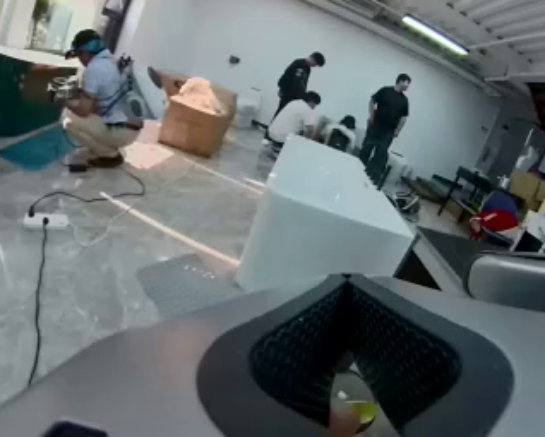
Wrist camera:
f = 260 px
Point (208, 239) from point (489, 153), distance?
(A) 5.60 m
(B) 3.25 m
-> A
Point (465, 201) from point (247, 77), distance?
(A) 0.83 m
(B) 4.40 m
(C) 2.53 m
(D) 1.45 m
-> B
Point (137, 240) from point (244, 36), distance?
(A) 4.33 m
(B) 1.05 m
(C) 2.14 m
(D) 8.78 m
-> A
